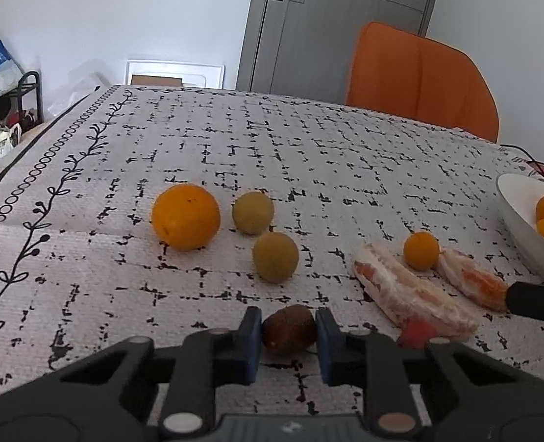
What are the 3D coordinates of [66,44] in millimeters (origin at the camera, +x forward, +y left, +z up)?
(1386, 985, 836)

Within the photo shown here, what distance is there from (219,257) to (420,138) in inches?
14.46

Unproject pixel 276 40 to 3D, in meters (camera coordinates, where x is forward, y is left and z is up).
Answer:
(1.538, -0.011, 0.829)

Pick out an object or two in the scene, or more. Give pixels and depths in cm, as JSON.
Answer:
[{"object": "small", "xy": [422, 250], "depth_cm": 22.2}, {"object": "large", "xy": [185, 216], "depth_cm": 19.2}]

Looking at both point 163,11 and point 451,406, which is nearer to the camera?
point 451,406

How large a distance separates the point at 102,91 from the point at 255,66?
129.1 cm

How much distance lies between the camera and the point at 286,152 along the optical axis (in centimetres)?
33.9

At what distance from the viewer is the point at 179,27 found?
57.10 inches

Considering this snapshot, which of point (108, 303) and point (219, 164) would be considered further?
point (219, 164)

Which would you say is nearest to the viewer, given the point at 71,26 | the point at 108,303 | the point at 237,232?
the point at 108,303

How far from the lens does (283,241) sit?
0.197 m

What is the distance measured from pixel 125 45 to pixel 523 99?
5.448 ft

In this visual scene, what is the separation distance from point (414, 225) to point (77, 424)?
0.891ft

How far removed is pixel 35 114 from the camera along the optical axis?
4.892 ft

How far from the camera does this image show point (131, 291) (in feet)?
0.565

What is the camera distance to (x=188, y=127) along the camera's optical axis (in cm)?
35.7

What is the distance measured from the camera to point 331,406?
0.457 feet

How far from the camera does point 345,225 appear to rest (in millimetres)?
257
